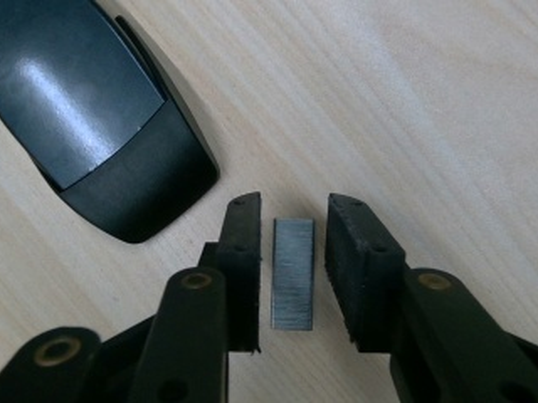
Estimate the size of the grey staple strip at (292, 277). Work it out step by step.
Actual span: about 2.8 cm
Opposite edges: (291, 330), (294, 219)
Span in the image = sqrt((294 - 291)^2 + (330 - 219)^2) = 111 px
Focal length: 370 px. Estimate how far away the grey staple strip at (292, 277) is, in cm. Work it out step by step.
Distance = focal length * actual span / span in the image = 370 * 2.8 / 111 = 9.3 cm
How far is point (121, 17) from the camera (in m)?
0.118
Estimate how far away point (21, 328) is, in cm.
13.1
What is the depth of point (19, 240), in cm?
13.0
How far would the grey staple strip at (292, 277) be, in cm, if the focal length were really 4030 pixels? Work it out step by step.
Distance = focal length * actual span / span in the image = 4030 * 2.8 / 111 = 101.7 cm
